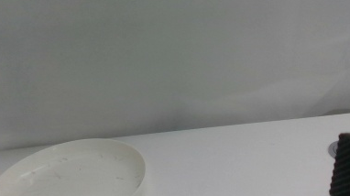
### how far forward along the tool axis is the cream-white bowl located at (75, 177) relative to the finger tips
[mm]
Around 330mm forward.

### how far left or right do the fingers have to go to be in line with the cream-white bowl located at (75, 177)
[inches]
Should be 3.8in to the left.

